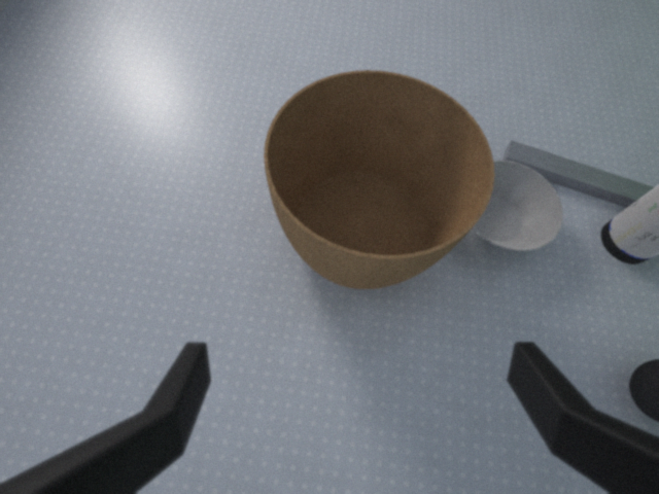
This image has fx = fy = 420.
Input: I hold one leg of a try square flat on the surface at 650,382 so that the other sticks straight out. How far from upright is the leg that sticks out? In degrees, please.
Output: 65 degrees.
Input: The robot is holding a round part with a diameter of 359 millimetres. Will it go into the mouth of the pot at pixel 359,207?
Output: No.
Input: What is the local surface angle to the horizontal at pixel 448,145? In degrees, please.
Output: 84 degrees.
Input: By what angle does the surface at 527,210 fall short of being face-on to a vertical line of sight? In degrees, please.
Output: 49 degrees.
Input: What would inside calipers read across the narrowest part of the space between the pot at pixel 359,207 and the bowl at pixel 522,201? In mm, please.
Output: 18 millimetres.
